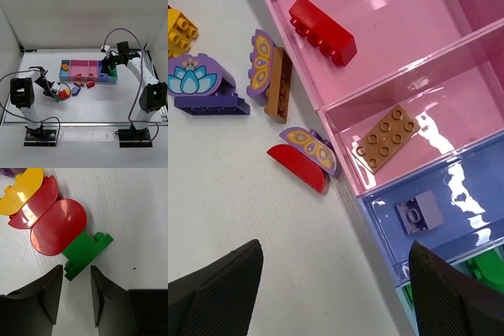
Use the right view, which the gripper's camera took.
Input: How much reach is still needed along the approach axis to get level with the bins at pixel <469, 85>? Round it.
Output: about 21 cm
Input: The brown plate at pixel <388, 137> within 50 cm of the fingers' ends?
Output: yes
Input: how far is the red brick at pixel <321, 32> off the gripper centerline, left or right? Round it.
Output: left by 2 cm
Input: How far in front of the tool tip does the red brick at pixel <321, 32> sit along the gripper's pointing direction, ignoring sideways offset? Round it.
Output: about 23 cm
